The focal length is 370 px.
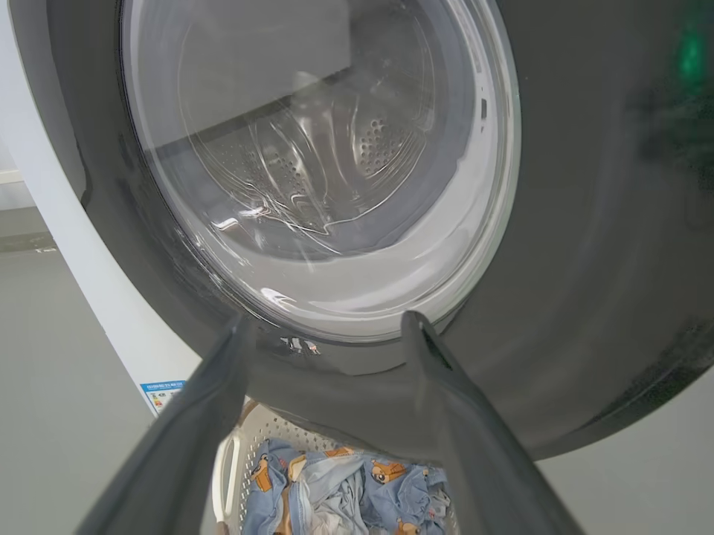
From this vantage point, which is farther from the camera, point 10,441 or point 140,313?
point 10,441

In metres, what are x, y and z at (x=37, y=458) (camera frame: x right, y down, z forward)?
(-0.500, 0.300, 0.543)

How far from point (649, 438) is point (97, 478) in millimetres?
805

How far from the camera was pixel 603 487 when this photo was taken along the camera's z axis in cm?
49.3

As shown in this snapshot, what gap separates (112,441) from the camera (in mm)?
564

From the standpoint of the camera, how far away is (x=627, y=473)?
0.505m

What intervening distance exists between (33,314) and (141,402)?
1.598 ft

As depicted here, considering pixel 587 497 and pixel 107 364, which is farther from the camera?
pixel 107 364

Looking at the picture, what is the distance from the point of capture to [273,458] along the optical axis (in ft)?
1.478

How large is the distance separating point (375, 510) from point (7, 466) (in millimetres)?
576

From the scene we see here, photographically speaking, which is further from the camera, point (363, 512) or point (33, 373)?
point (33, 373)

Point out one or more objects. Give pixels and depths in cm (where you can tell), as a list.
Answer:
- clothes (346, 483): 46.7 cm
- door (608, 260)

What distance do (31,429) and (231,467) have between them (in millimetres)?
450

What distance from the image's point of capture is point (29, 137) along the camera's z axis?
30.9 cm

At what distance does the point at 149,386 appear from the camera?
0.503 metres

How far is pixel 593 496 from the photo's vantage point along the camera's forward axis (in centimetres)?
48.4

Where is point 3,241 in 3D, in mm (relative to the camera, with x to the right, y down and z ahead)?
(-1076, -80, 1044)

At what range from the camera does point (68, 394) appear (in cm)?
64.4
